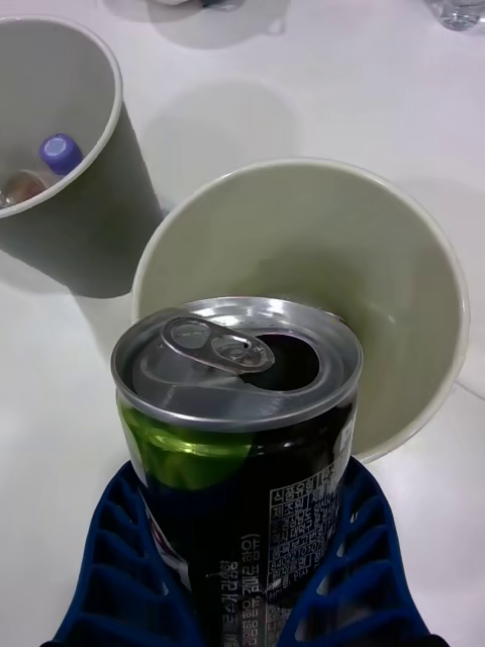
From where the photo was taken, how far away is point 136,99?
0.620 meters

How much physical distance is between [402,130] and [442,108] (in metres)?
0.065

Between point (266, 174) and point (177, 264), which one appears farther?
point (177, 264)

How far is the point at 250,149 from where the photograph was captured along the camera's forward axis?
0.562 metres

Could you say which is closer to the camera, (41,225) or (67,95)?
(41,225)

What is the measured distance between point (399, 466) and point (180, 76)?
25.18 inches

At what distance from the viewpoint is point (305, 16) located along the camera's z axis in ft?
2.076

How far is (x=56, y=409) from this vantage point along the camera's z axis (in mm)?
475

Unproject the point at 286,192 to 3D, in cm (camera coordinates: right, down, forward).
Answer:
(3.6, -10.1, 30.0)

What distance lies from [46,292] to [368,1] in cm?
66.9

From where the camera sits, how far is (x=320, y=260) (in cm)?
37.4

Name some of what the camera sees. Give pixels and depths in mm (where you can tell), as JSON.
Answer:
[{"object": "can", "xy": [237, 425]}, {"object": "green bin", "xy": [405, 304], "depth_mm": 299}]

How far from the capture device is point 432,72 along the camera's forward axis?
564 mm

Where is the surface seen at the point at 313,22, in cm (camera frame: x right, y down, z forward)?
(12.0, -48.6, 62.6)

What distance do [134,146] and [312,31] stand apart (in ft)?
1.462

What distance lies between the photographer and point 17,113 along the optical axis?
0.401 metres

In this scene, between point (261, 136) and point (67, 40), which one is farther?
point (261, 136)

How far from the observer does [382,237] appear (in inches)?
11.53
